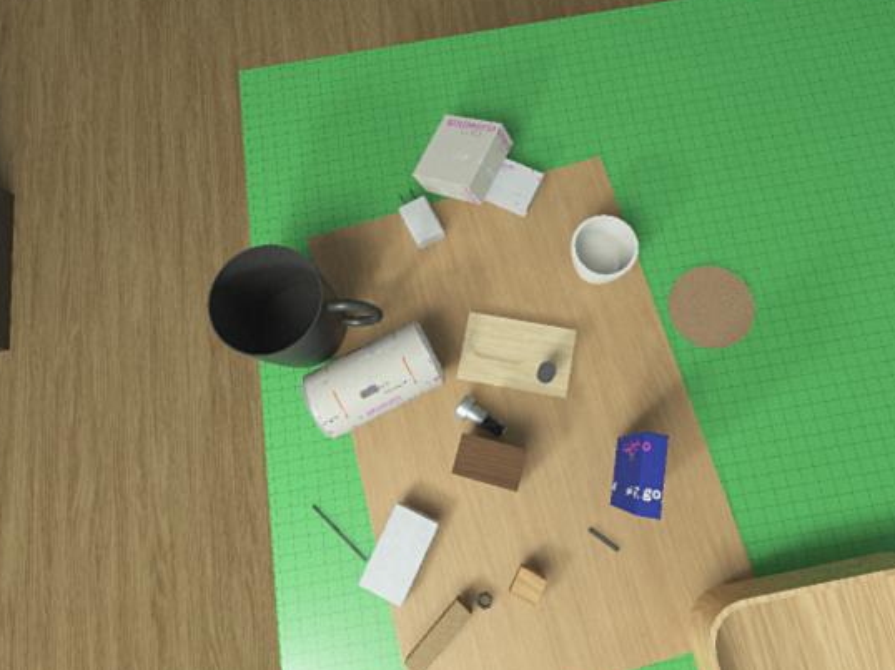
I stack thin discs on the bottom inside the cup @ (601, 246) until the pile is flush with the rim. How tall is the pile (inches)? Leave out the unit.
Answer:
1.8
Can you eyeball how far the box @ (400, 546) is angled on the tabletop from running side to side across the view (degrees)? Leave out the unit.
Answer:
64
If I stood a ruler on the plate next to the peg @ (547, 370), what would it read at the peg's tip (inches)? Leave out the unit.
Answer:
1.3
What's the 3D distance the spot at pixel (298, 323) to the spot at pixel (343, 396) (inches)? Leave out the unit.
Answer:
4.6
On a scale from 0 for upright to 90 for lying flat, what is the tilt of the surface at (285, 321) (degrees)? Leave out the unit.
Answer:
90
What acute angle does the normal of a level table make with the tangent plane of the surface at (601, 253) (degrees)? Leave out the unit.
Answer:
89
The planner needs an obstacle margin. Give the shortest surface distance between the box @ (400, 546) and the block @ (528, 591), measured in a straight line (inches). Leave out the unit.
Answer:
3.2
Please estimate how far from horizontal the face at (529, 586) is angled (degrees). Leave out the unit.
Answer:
1
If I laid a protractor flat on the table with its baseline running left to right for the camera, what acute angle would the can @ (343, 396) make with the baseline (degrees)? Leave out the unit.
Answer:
26
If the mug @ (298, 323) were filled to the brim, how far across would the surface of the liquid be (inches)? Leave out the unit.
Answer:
3.8
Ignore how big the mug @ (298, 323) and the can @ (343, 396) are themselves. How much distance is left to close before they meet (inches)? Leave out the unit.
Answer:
0.3
